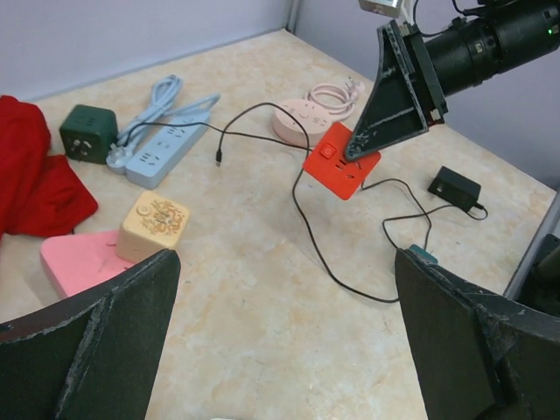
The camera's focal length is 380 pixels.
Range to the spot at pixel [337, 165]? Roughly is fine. Somewhere near 38 centimeters.
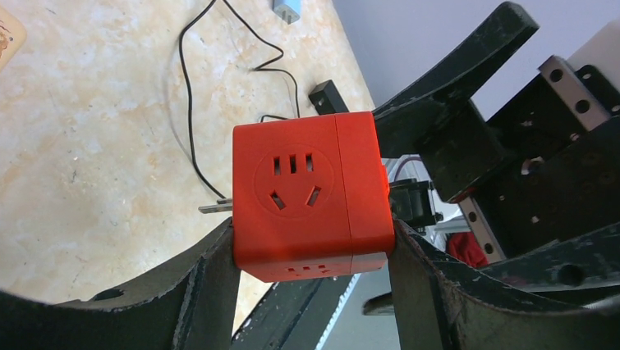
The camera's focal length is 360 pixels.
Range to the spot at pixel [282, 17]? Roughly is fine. Somewhere near 57 centimeters.
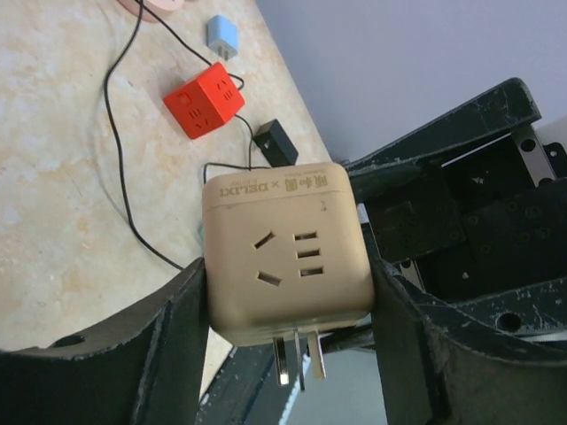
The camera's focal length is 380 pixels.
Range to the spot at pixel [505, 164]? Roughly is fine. Somewhere near 19 centimeters.
